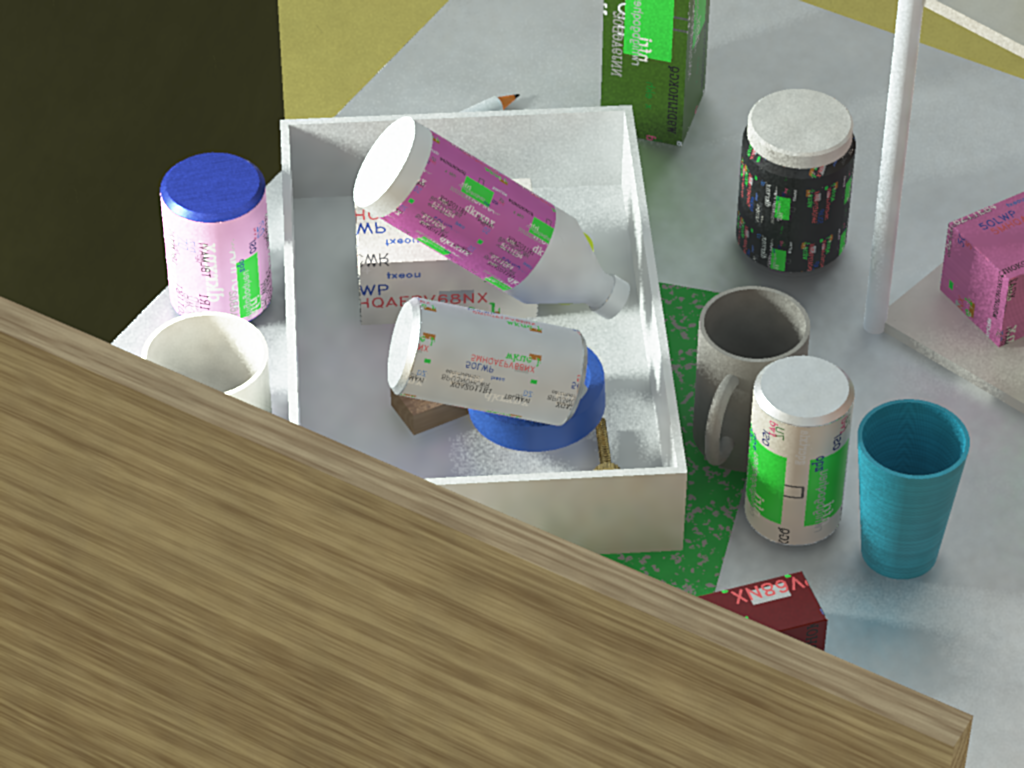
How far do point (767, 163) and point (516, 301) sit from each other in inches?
8.07

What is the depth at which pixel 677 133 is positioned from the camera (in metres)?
2.474

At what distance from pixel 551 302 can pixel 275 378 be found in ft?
0.682

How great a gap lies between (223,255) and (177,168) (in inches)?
2.82

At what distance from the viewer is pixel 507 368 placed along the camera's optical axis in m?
2.138

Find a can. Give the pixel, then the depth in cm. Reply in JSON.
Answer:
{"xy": [487, 361], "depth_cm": 213.4}

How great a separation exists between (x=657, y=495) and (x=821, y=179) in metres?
0.306

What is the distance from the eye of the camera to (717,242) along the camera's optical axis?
240.5 centimetres

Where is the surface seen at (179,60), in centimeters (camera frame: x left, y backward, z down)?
(29.2, -284.1, -28.4)

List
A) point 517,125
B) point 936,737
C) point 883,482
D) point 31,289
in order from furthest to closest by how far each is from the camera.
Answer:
point 31,289
point 517,125
point 883,482
point 936,737

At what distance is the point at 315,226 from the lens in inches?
94.87

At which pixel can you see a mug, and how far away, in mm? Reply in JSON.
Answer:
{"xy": [736, 363], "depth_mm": 2164}

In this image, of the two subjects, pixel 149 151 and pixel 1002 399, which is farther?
pixel 149 151

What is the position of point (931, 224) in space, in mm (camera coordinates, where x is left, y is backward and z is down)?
(-314, -2420, -119)

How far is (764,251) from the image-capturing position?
7.769 feet

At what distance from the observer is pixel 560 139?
2.410 metres

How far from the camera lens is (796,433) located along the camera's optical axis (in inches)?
82.91

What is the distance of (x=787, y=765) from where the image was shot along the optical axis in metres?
1.447

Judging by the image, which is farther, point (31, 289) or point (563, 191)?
point (31, 289)
